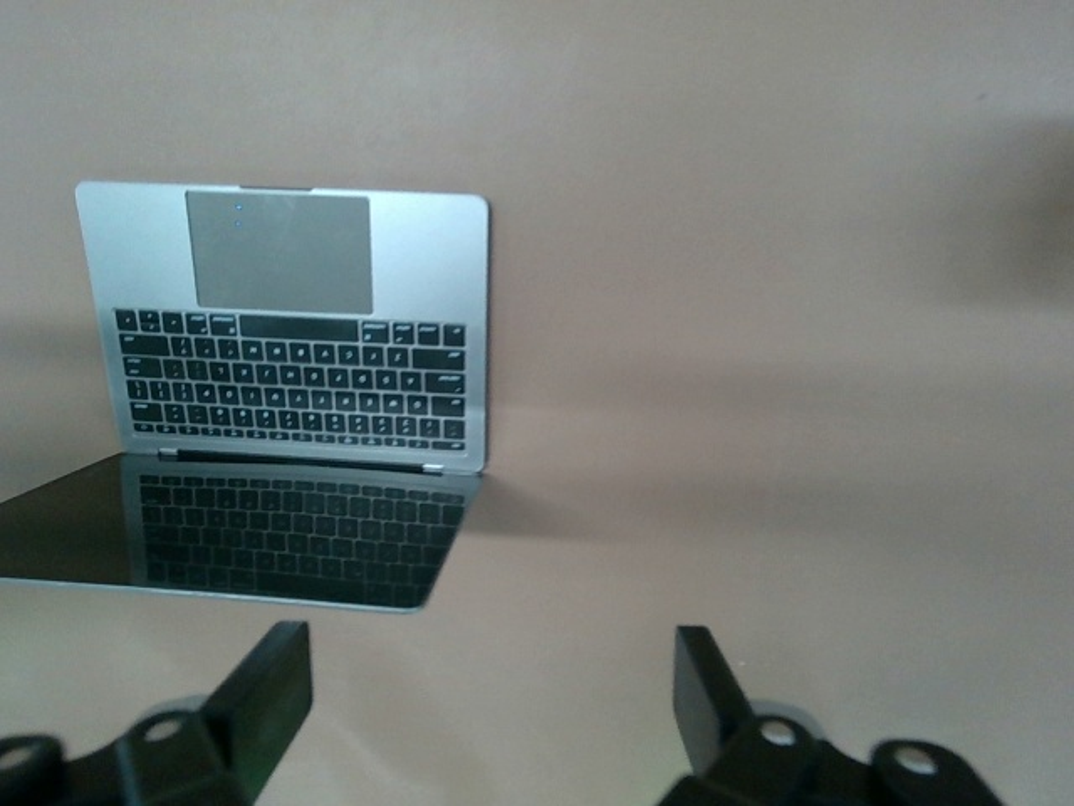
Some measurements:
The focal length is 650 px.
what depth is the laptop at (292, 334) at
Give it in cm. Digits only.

49.0

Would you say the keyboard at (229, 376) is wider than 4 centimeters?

yep

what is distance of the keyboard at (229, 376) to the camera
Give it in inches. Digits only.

19.8

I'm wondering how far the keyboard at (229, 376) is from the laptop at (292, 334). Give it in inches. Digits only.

2.5

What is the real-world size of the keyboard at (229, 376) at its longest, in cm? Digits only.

27.0

